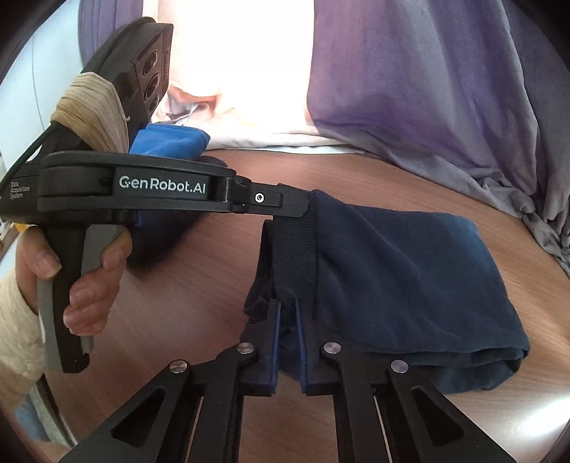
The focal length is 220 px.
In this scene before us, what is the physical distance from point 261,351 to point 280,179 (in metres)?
0.305

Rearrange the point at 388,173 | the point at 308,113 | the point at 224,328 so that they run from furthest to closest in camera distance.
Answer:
the point at 308,113
the point at 388,173
the point at 224,328

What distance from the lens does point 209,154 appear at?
451mm

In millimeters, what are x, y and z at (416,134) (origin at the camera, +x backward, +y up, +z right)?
(-331, 185, 243)

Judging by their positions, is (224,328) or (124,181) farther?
(224,328)

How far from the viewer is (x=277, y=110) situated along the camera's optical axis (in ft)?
1.382

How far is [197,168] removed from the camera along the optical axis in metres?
0.084

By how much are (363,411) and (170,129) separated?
1.194 feet

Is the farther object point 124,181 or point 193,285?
point 193,285

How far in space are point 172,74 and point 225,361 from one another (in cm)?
52.2

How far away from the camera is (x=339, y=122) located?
0.390 metres

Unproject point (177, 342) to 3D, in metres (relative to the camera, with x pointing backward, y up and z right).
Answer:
(-0.167, -0.101, -0.099)

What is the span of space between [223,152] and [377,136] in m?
0.323

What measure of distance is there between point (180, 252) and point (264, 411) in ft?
0.653

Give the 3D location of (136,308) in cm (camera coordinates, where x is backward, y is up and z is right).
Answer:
(-19.1, -8.2, -16.4)

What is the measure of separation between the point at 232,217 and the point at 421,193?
0.980 feet

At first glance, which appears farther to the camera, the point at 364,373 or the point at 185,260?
the point at 185,260

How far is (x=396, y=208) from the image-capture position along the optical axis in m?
0.286

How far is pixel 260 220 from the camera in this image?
279 millimetres

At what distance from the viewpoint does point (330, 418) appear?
11.7 cm

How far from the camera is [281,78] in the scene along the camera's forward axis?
367 millimetres

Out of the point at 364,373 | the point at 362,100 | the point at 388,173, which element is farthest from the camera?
the point at 388,173

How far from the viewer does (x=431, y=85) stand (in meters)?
0.226
